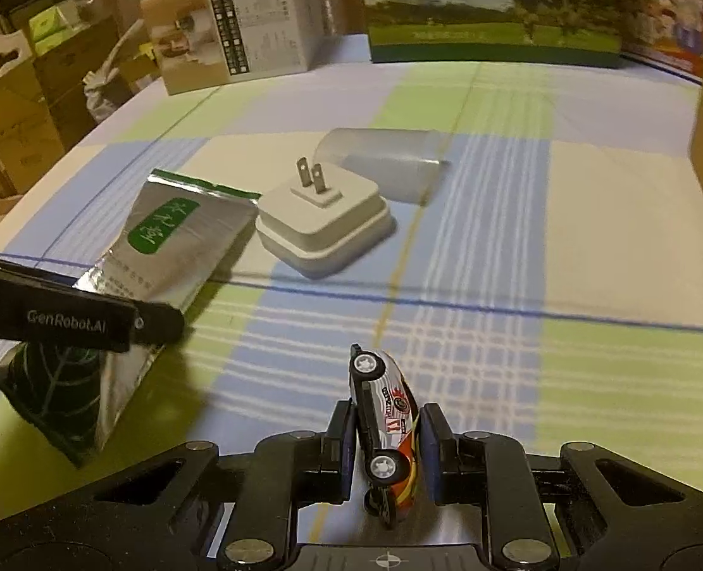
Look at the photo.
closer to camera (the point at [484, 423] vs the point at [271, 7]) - The point at [484, 423].
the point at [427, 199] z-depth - 0.286 m.
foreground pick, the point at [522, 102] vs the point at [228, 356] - The point at [228, 356].
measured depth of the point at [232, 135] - 0.395 m.
